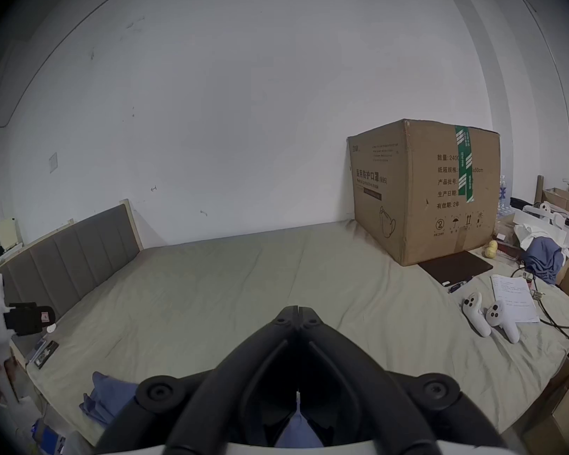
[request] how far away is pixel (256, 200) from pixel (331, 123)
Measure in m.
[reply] 0.620 m.
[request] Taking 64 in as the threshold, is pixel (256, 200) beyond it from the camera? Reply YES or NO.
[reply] NO.
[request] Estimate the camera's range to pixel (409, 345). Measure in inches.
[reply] 12.7 in.
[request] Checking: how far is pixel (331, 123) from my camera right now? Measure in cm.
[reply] 100.9 cm.
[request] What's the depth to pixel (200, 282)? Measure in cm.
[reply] 72.1 cm.
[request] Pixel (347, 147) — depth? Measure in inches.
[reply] 41.5 in.
